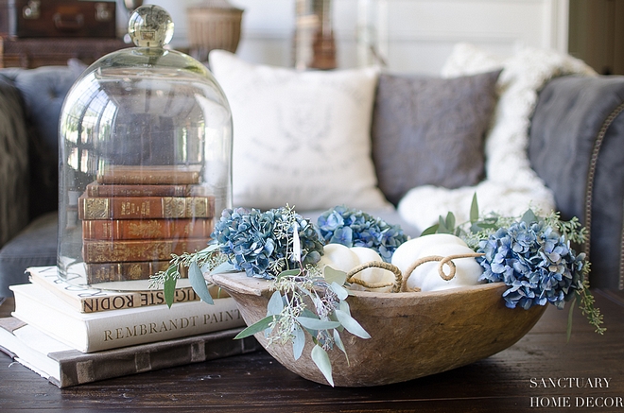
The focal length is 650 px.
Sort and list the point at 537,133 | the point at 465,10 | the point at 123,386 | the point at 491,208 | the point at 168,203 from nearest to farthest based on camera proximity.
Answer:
the point at 123,386, the point at 168,203, the point at 491,208, the point at 537,133, the point at 465,10

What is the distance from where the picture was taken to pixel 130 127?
843 millimetres

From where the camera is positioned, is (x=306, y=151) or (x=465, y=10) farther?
(x=465, y=10)

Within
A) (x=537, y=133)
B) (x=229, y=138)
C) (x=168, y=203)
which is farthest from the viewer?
(x=537, y=133)

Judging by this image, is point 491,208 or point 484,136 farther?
point 484,136

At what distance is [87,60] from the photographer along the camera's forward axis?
10.4 feet

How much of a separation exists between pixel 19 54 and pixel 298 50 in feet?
4.77

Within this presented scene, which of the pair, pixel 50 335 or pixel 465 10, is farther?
pixel 465 10

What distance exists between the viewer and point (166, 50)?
2.82 feet

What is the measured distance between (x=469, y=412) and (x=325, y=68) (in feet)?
10.4

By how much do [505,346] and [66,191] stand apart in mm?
595

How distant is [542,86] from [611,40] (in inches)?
122

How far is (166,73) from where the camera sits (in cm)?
86

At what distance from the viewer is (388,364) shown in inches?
24.2

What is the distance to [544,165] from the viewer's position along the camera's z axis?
1.92 metres

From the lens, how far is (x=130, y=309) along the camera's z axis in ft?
2.39

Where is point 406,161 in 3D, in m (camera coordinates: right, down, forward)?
(0.29, -0.14, 2.03)

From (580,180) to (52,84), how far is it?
1.57m

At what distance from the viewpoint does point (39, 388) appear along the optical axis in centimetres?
66

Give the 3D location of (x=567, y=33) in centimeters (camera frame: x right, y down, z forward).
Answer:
(168, -114, 429)

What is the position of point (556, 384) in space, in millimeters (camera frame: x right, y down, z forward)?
(254, 184, 678)

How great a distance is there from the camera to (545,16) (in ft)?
13.9

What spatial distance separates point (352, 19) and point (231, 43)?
1044mm
